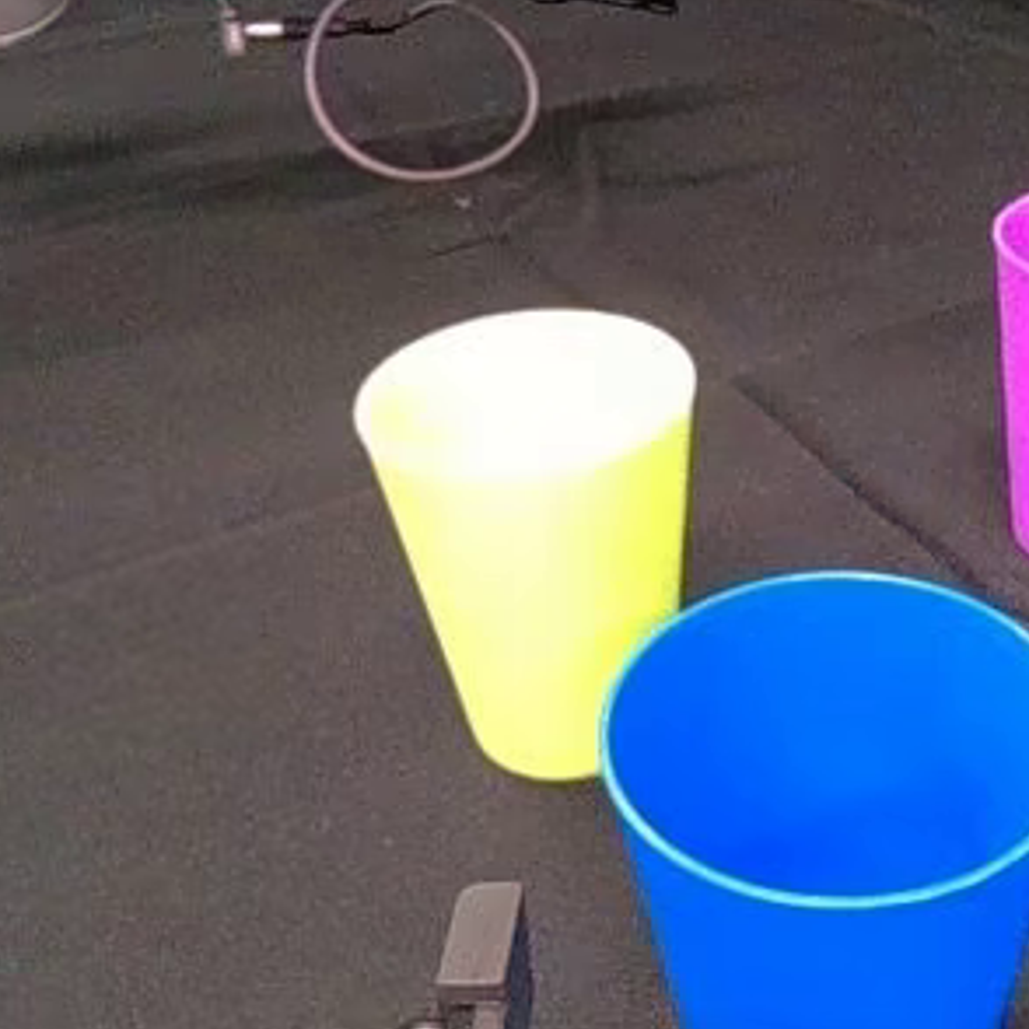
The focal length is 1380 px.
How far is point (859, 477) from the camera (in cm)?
37.6
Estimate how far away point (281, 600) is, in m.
0.343
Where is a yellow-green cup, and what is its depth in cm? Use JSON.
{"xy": [523, 435], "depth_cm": 28.8}
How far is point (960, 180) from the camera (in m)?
0.554
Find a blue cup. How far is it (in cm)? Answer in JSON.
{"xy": [841, 750], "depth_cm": 22.2}
